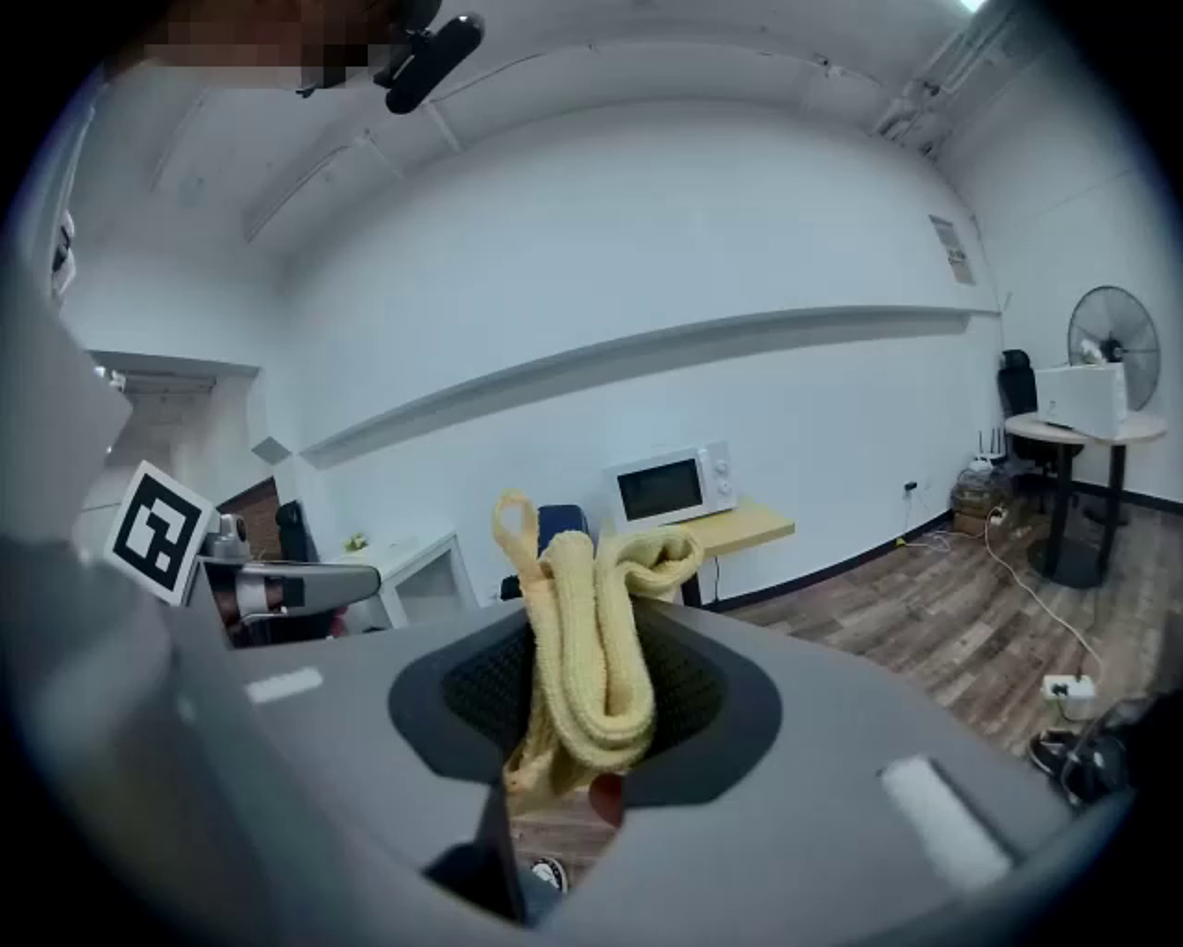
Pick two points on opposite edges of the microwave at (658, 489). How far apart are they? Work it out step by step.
Actual size ≈ 43.3 cm
Edge pixels: (609, 501), (731, 474)
Size in pixels = sqrt((731 - 609)^2 + (501 - 474)^2) = 125 px
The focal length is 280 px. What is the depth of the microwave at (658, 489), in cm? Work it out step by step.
Distance = focal length * actual size / size in pixels = 280 * 43.3 / 125 = 97.0 cm
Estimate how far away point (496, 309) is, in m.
1.15
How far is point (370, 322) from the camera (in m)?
1.21
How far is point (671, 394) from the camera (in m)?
1.28
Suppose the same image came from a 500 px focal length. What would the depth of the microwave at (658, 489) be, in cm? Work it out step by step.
Distance = focal length * actual size / size in pixels = 500 * 43.3 / 125 = 173.2 cm
